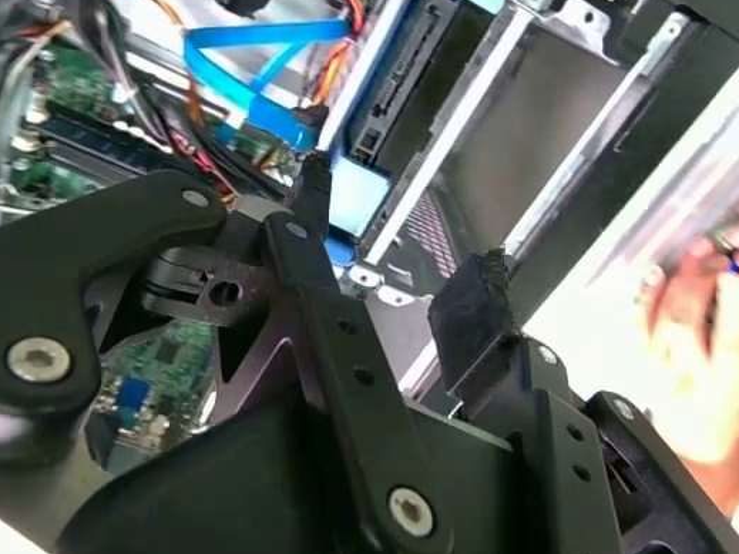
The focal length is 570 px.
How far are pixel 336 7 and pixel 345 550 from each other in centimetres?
30.2

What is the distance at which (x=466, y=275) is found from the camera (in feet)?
0.478

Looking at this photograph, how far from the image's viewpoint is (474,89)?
0.647 ft

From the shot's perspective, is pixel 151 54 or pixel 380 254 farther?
pixel 151 54

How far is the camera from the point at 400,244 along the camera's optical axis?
0.265 metres

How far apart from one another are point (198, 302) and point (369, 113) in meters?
0.123

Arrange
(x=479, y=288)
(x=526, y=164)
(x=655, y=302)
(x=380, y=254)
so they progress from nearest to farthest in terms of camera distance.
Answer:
(x=479, y=288)
(x=380, y=254)
(x=526, y=164)
(x=655, y=302)

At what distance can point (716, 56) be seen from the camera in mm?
178

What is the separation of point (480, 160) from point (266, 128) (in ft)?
0.610

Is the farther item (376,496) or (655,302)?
(655,302)

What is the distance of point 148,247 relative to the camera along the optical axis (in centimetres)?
8.7

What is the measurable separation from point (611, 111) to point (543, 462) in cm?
14.7

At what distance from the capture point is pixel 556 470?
0.268ft

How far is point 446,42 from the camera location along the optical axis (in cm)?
19.0

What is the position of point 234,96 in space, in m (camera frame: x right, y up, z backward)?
(-0.042, 0.056, -0.173)

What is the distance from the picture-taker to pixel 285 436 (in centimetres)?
7.3

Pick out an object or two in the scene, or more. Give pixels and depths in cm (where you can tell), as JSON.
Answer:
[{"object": "blue flat wire", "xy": [254, 56]}, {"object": "disk", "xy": [395, 79], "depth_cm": 19.6}]

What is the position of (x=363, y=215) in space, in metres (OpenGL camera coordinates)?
(-0.002, 0.023, -0.217)
